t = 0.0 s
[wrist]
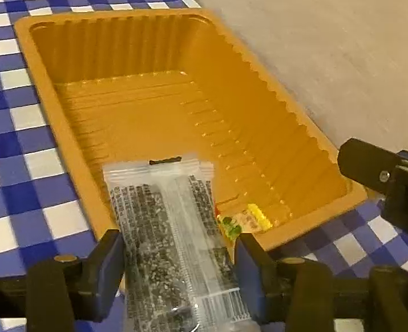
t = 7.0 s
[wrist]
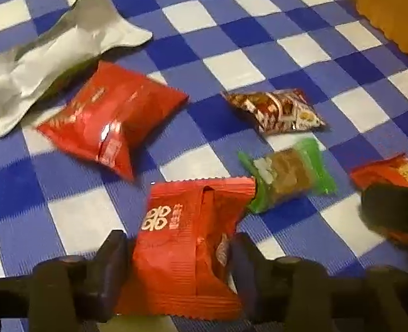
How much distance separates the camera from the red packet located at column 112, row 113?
7.2 in.
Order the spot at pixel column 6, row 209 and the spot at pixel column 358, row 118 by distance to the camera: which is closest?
The spot at pixel column 6, row 209.
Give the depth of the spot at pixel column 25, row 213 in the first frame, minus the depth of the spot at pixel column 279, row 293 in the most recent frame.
7.8 in.
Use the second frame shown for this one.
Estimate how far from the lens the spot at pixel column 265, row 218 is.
7.3 in.
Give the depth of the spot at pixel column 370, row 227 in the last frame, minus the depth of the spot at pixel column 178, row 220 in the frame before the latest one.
1.2 in.
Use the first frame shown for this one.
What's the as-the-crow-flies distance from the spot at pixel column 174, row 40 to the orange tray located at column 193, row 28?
1.0 in.
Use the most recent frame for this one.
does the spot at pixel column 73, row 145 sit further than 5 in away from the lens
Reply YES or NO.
YES.
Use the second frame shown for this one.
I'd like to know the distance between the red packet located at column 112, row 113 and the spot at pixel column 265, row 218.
3.2 in.
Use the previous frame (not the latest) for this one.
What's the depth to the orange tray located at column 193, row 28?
17.2 in.
